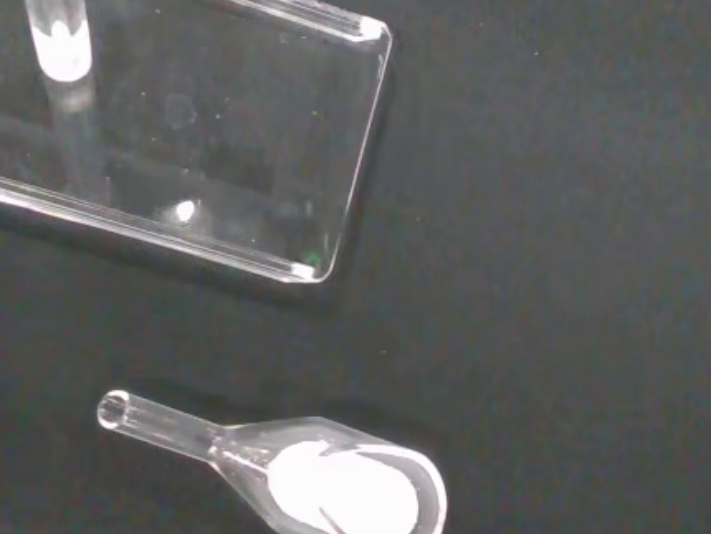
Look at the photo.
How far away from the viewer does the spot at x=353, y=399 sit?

0.320 m from the camera.

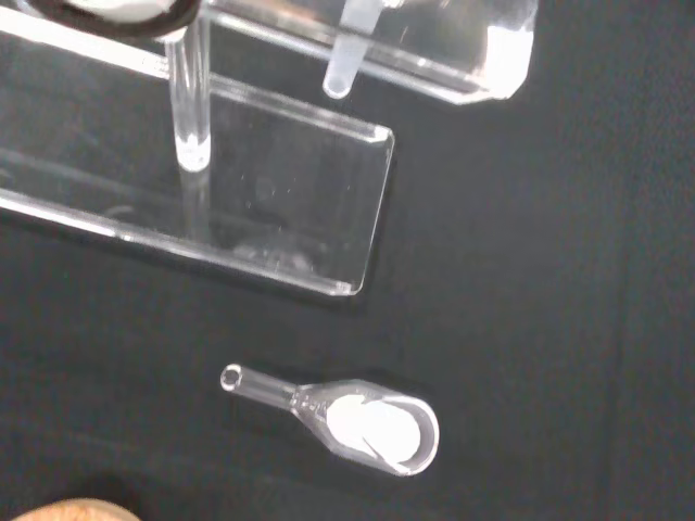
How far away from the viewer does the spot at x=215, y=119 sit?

0.352 m from the camera.

